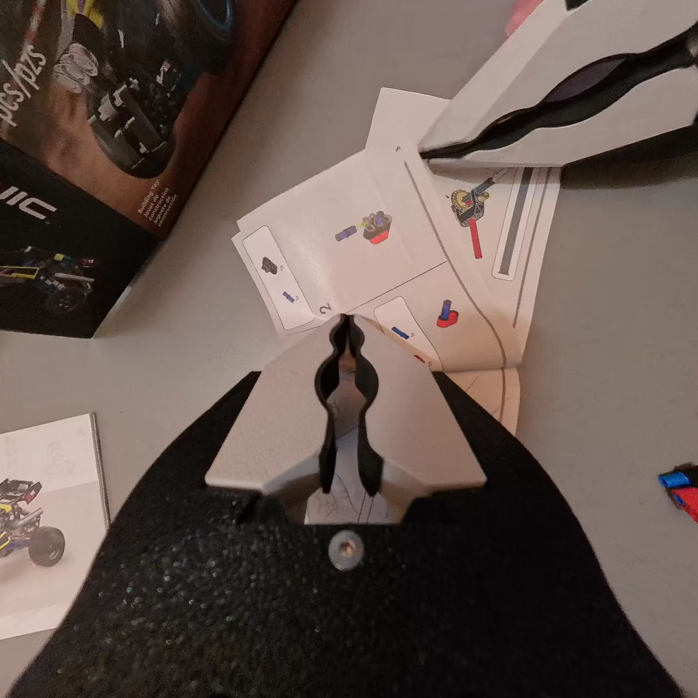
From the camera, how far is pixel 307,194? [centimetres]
It's about 16.3 cm away.
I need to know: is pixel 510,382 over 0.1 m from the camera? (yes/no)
Yes
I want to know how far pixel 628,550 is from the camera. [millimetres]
Depth: 136 mm.
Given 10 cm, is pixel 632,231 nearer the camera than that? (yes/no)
No
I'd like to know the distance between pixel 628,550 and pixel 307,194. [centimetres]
About 23.7 cm.
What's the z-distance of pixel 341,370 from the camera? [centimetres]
Pixel 341,370 sits about 15.2 cm away.
